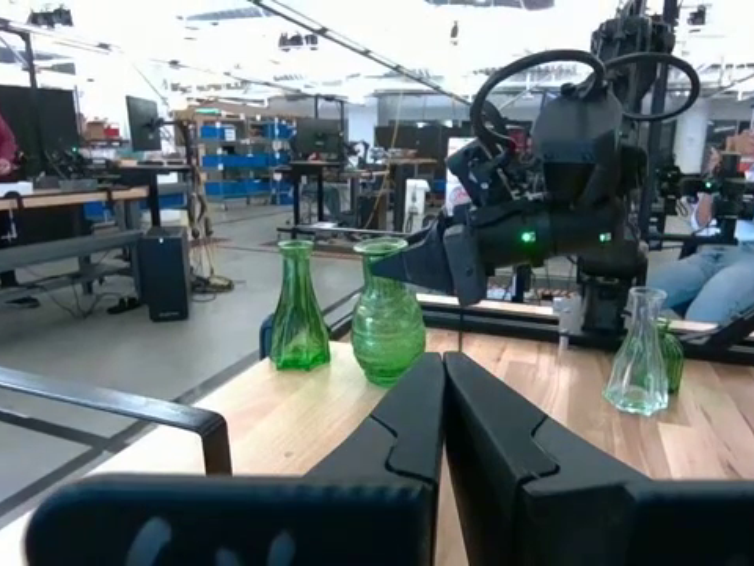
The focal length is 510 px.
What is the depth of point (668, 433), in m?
0.507
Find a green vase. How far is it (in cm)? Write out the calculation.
Location: (388, 324)
Opposite edges: (354, 312), (420, 312)
Size in the image = 420 − 354 = 66 px
True size ≈ 6.3 cm
Distance from the camera = focal length × true size / size in the image = 510 × 6.3 / 66 = 48.7 cm
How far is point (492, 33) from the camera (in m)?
4.762
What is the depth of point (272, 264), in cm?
511.7
